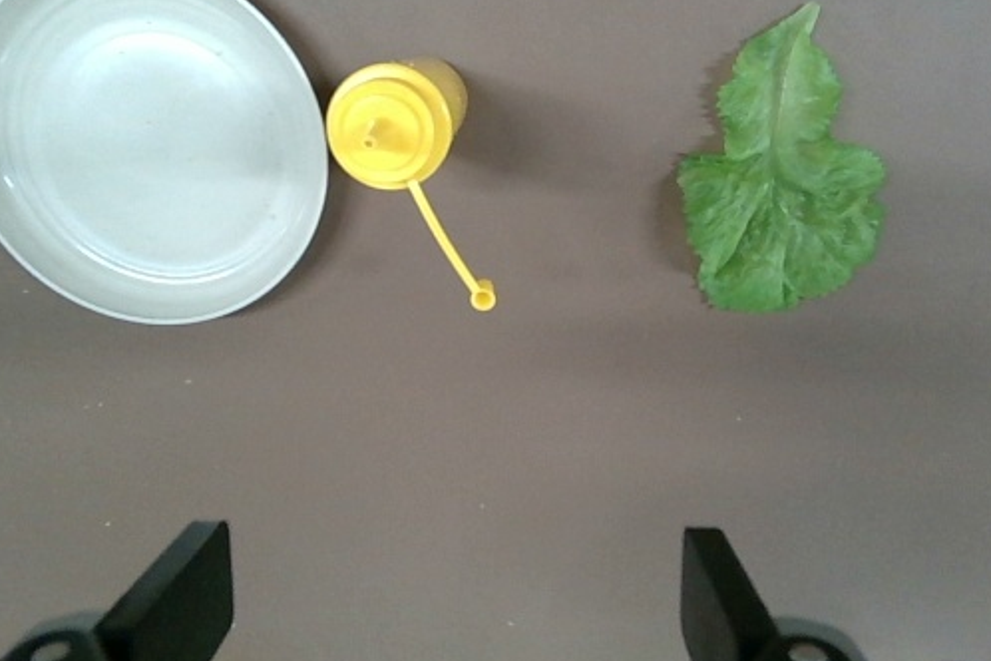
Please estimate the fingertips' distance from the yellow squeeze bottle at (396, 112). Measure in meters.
approx 0.165 meters
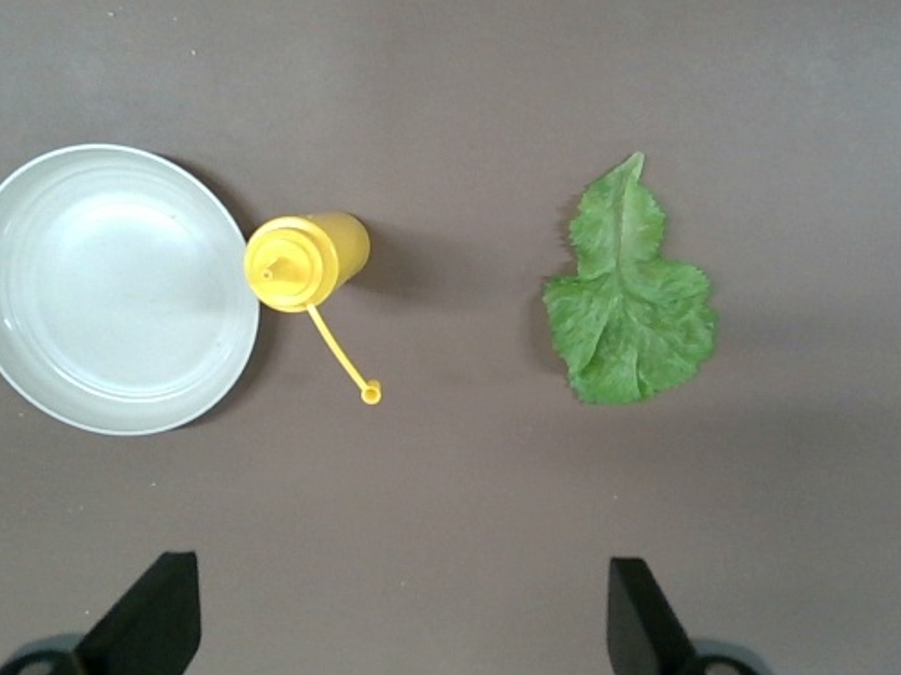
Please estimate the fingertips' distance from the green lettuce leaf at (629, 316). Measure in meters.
approx 0.342 meters
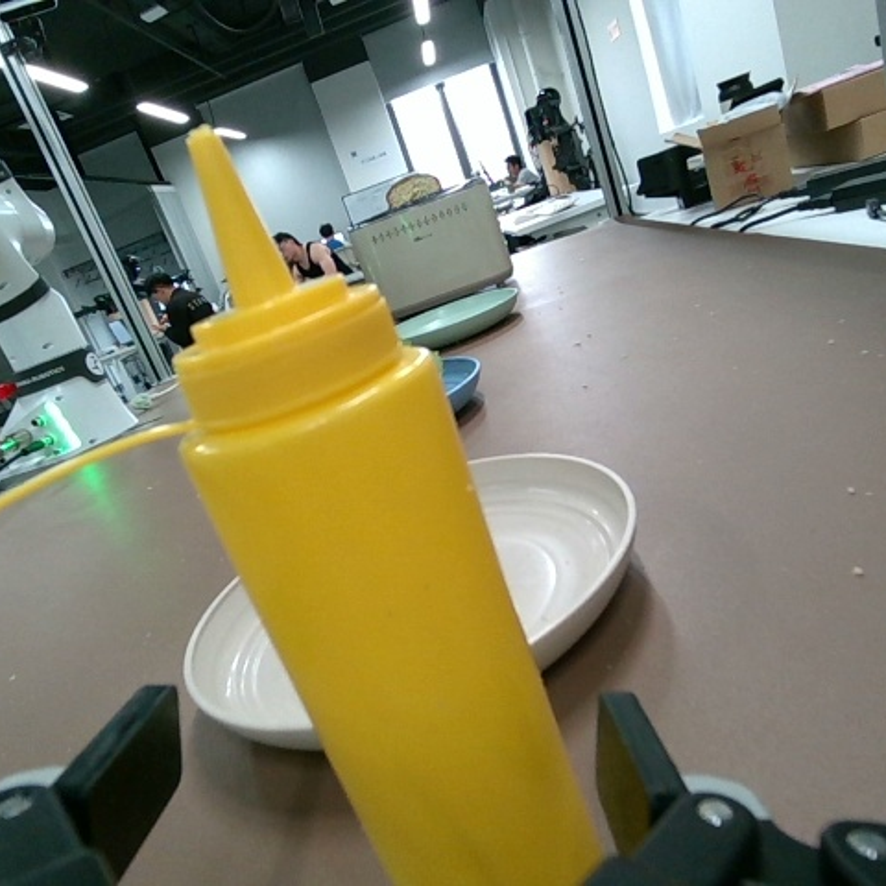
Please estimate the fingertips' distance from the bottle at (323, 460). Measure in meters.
approx 0.079 meters
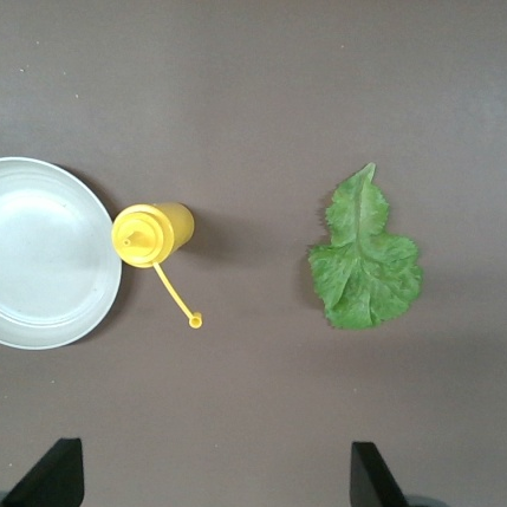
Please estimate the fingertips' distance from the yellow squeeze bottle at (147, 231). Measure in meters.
approx 0.205 meters
